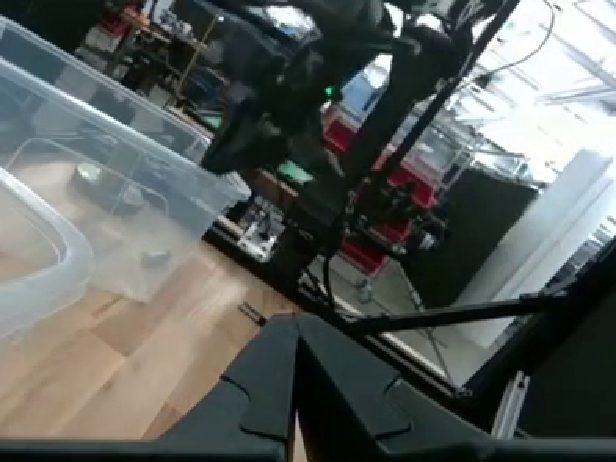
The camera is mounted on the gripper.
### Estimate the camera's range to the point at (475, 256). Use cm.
It's 396.3 cm away.

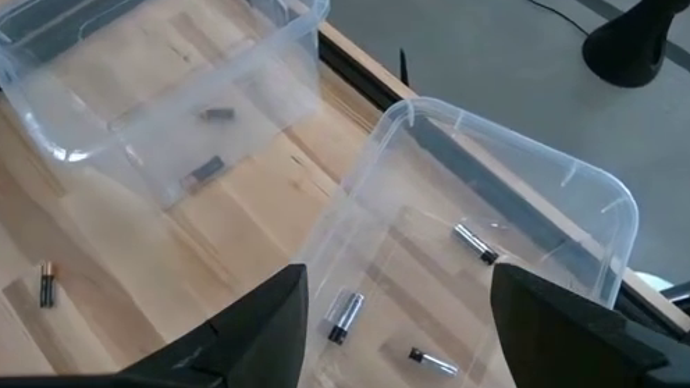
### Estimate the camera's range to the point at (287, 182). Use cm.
It's 48.1 cm away.

